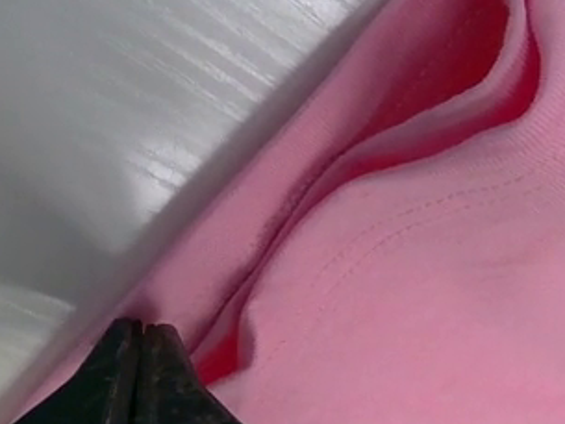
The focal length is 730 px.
| closest between the surface at <504, 343> and the surface at <228, 336> | The surface at <228, 336>. |
| closer to viewer the surface at <364, 276> vs the surface at <4, 271> | The surface at <4, 271>. |
| the surface at <564, 191> distance to camera | 14.9 centimeters. |
| line length the surface at <156, 300> to the surface at <4, 271> | 3.2 centimeters. |
